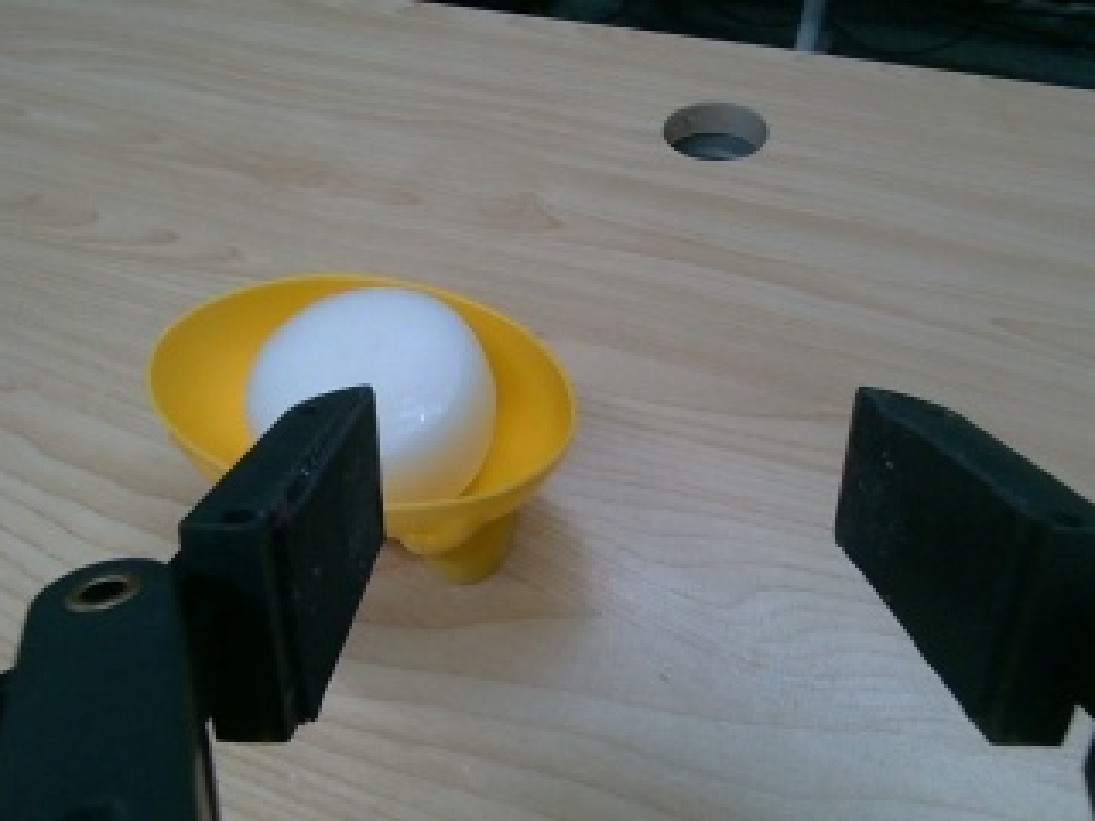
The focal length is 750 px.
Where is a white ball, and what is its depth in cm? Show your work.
Location: (381, 336)
Edge pixels: (274, 332), (492, 439)
Span in pixels = √((492 − 274)² + (439 − 332)²) = 243 px
Actual span ≈ 6.7 cm
Depth = focal length × actual span ÷ span in pixels = 750 × 6.7 ÷ 243 = 20.7 cm
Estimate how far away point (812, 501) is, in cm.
23.3
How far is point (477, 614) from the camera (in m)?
0.218
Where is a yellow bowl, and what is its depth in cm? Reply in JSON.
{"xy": [453, 531], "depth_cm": 18.8}
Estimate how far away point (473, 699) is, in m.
0.203
